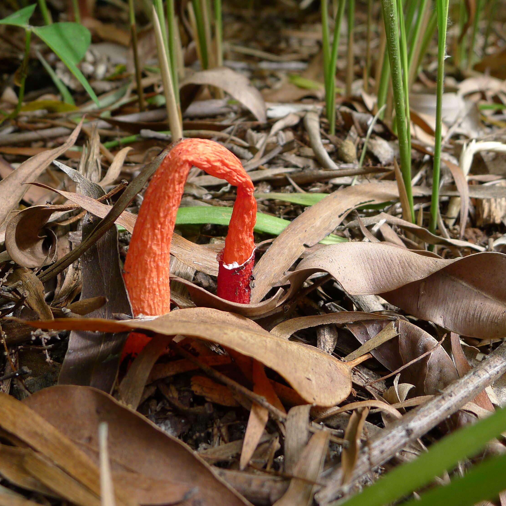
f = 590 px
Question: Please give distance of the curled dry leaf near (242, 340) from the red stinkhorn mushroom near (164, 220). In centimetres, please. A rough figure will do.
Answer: Just about 4 centimetres.

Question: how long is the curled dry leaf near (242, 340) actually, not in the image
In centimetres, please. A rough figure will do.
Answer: Around 9 centimetres, longest side.

